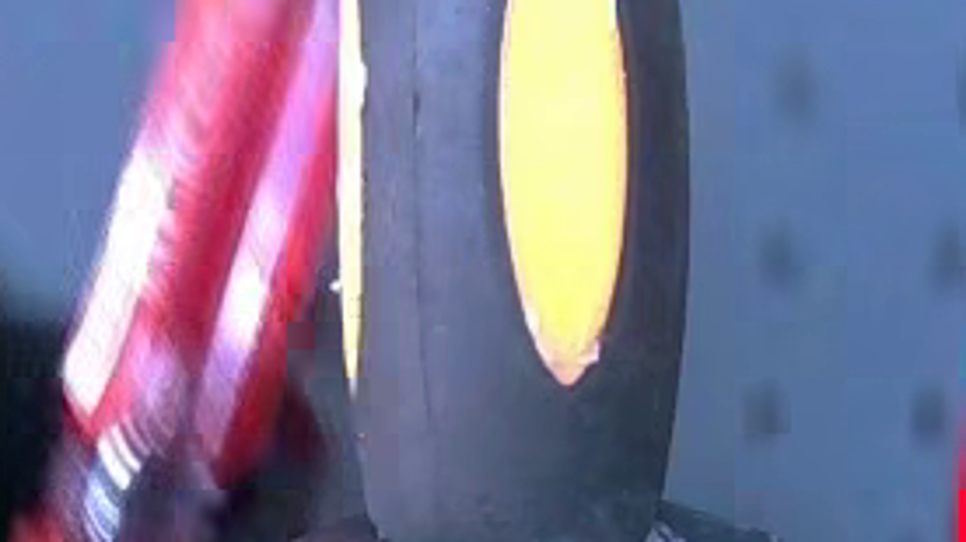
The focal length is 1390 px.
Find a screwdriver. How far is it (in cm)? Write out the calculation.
Position in the image: (512, 68)
Endpoints: (365, 480), (663, 480)
Size in pixels = 663 - 365 = 298 px
Actual size ≈ 2.0 cm
Distance from the camera = focal length * actual size / size in pixels = 1390 * 2.0 / 298 = 9.3 cm
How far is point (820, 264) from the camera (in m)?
0.196
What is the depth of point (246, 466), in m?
0.157
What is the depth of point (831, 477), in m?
0.209
